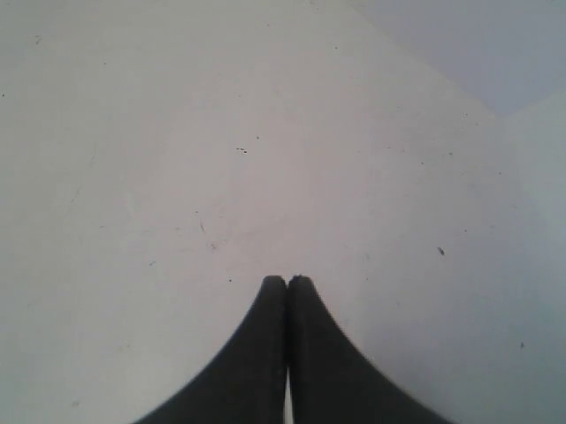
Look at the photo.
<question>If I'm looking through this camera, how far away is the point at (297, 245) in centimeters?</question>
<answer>24.6 cm</answer>
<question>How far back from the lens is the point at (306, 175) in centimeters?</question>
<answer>28.0 cm</answer>
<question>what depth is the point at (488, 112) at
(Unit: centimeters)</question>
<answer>31.2 cm</answer>
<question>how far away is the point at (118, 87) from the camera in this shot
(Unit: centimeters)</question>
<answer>35.2 cm</answer>
